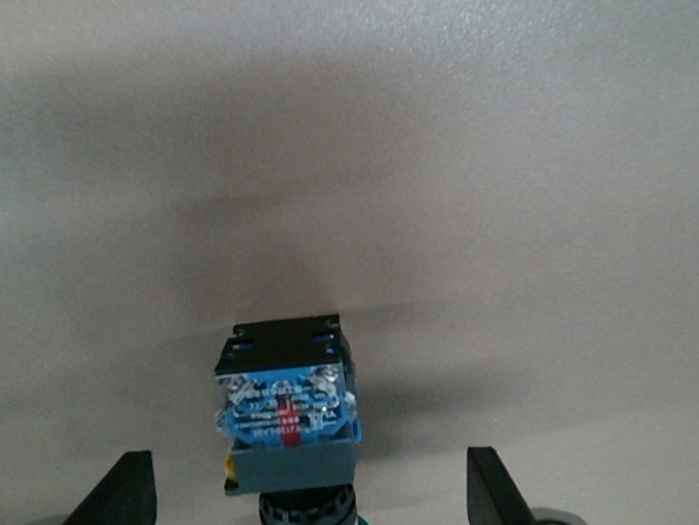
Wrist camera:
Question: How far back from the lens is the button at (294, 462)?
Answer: 13.6 centimeters

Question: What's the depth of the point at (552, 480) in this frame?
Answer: 17.8 centimeters

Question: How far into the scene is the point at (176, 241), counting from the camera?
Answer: 14.6 centimeters

